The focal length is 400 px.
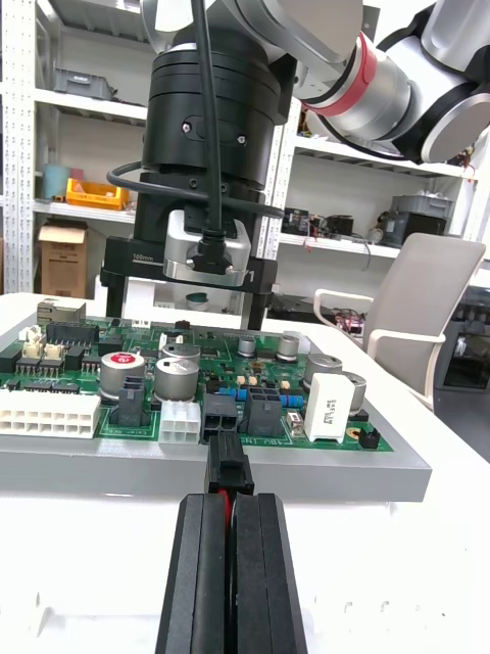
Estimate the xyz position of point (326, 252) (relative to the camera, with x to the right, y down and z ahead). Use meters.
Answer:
(0.577, -0.497, 2.738)

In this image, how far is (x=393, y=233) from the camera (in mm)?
2628

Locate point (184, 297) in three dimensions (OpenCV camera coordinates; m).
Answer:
(-0.387, -0.187, 2.711)

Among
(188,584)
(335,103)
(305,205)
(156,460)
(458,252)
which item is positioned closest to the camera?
(188,584)

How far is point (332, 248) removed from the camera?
2.49 metres

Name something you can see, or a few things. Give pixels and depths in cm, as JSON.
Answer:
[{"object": "black socket", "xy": [218, 411], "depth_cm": 14.6}, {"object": "board", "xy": [92, 337], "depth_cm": 22.5}]

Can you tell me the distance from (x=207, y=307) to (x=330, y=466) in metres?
2.63

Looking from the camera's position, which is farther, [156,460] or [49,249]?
[49,249]

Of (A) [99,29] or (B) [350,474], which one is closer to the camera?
(B) [350,474]

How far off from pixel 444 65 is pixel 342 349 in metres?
0.50

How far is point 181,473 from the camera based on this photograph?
0.14m

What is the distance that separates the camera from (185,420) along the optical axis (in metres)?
0.14

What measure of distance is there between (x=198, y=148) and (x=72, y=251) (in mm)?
2276

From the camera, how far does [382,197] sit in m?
2.78

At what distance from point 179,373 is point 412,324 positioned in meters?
1.24

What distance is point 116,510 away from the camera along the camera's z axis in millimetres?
140

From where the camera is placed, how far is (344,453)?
152mm

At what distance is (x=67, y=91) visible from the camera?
2031mm
